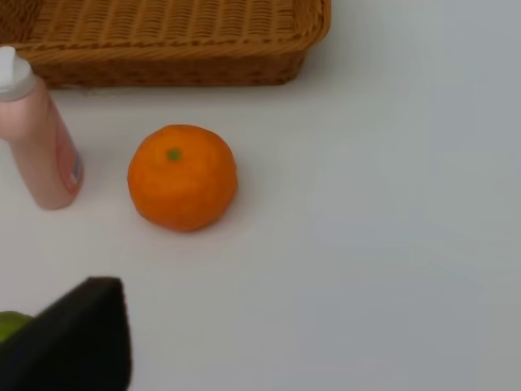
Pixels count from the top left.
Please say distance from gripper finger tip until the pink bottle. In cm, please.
34.9

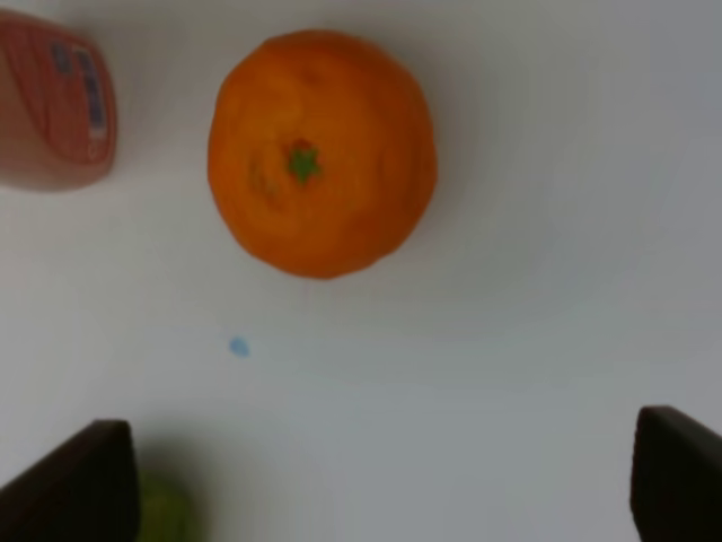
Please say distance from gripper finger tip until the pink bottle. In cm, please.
16.1

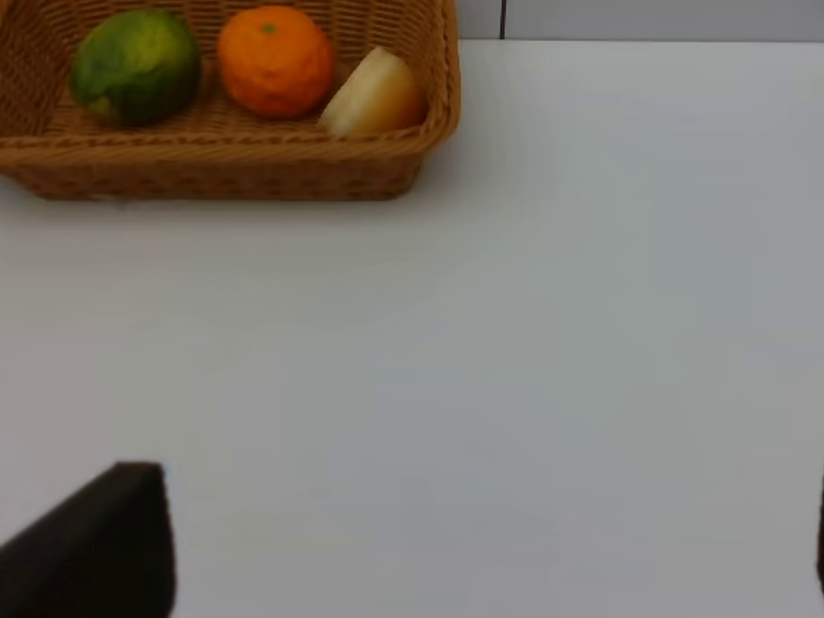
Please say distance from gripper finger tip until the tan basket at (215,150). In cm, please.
39.4

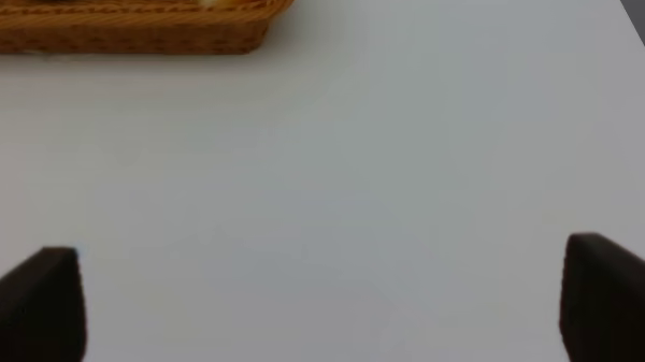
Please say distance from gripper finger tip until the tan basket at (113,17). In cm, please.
39.4

